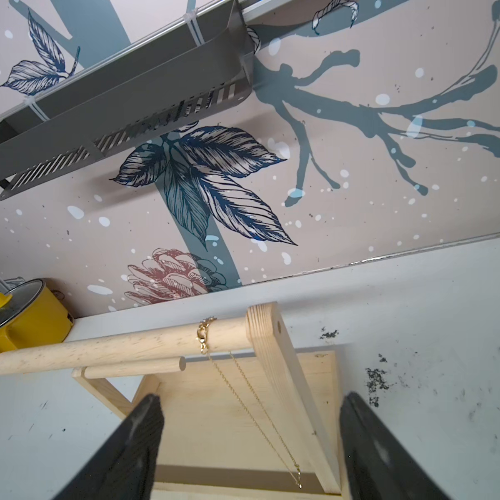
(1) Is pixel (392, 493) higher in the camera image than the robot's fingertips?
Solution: no
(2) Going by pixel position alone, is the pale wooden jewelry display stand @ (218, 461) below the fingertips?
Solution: yes
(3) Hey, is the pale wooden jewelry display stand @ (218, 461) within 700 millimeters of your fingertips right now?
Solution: yes
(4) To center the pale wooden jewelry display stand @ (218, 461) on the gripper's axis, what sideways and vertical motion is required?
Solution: left 42 millimeters, down 289 millimeters
